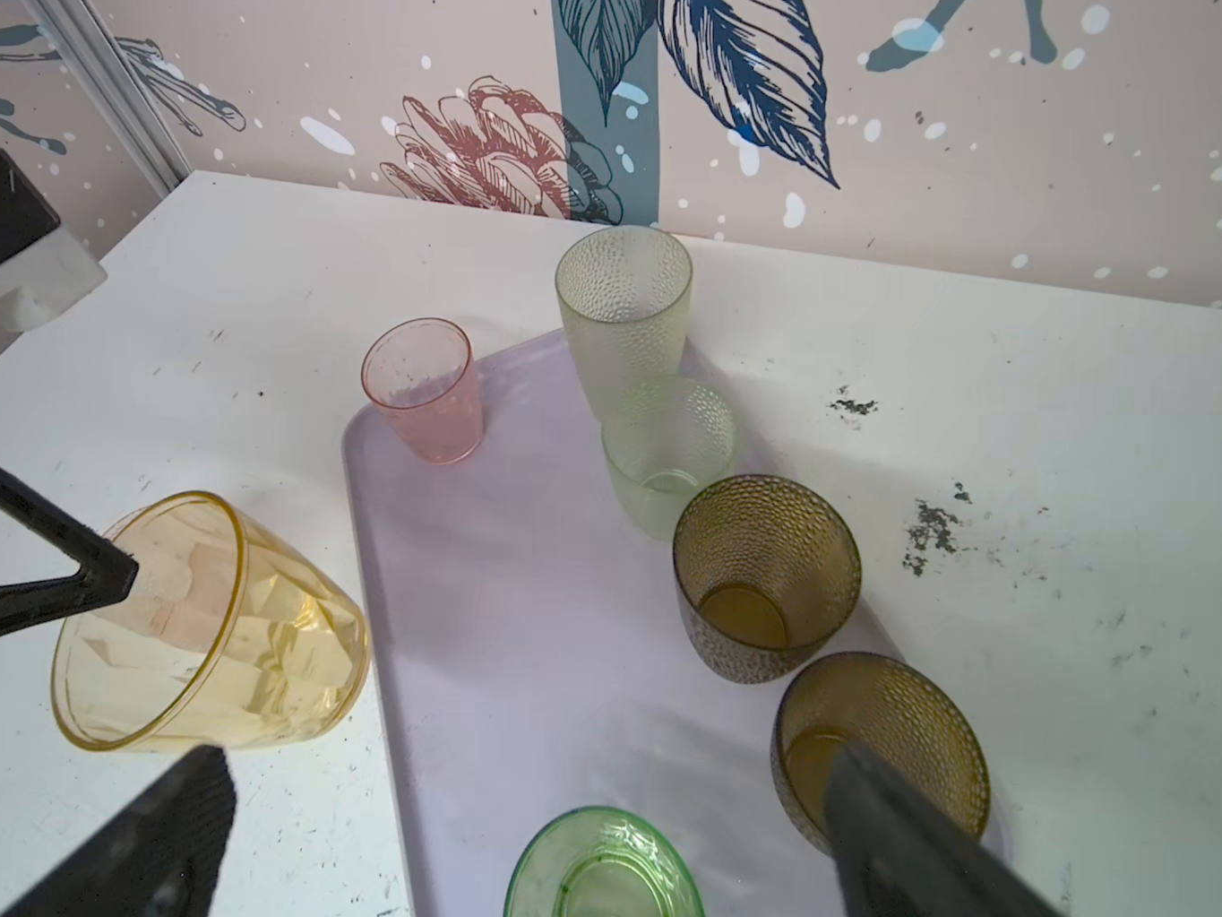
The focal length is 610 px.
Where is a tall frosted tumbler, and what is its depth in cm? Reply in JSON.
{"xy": [624, 273], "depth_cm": 39.3}
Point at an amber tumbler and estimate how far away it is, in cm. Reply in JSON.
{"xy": [768, 557], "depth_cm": 32.5}
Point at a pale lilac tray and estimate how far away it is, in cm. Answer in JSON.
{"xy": [553, 699], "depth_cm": 33.8}
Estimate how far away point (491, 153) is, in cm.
58.1
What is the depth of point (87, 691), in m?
0.212
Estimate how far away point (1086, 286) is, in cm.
44.5
